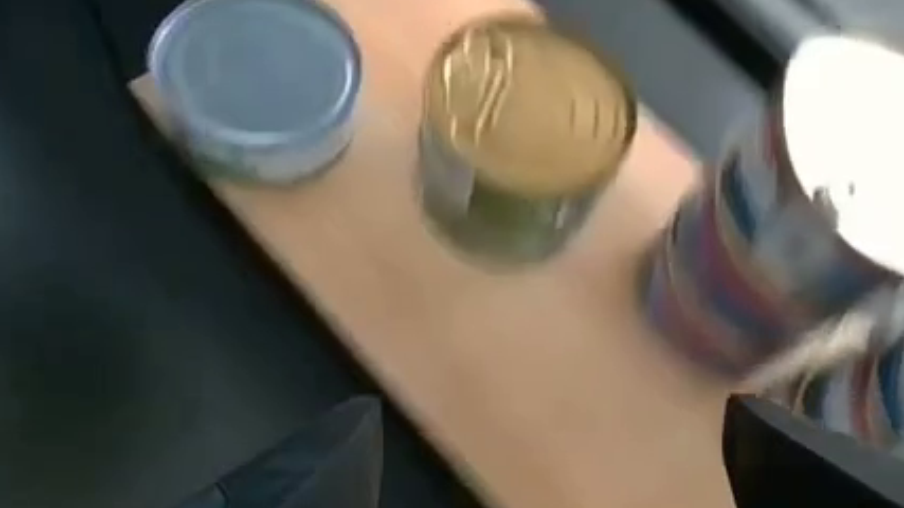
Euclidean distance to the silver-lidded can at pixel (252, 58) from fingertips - 25.4 cm.
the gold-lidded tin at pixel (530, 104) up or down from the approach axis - Up.
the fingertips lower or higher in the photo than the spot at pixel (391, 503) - Higher.
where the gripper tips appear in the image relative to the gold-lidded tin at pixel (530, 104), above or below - Below.
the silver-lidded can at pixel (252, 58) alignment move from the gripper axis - 11.7 cm to the left / 5.3 cm up.
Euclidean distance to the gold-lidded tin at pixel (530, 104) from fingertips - 18.6 cm.
